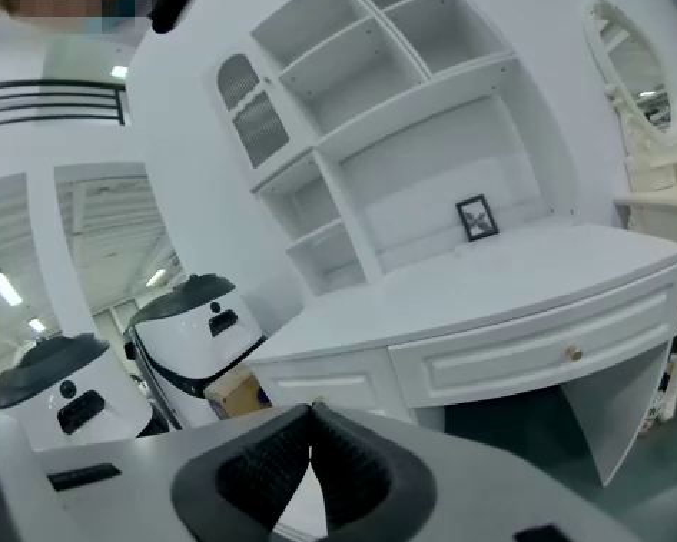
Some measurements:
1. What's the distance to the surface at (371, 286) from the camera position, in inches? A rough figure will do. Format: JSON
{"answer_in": 32}
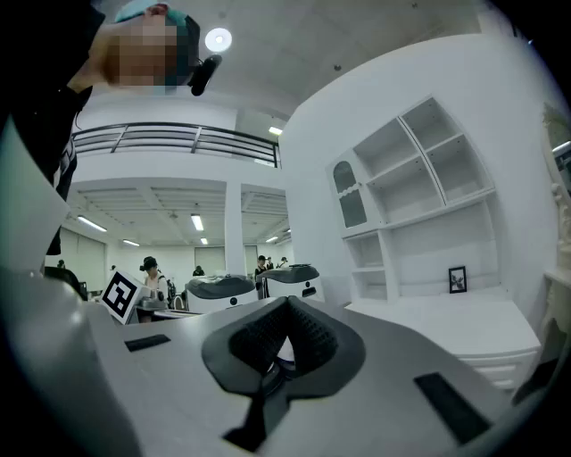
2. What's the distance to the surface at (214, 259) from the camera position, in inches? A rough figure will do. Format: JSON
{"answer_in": 193}
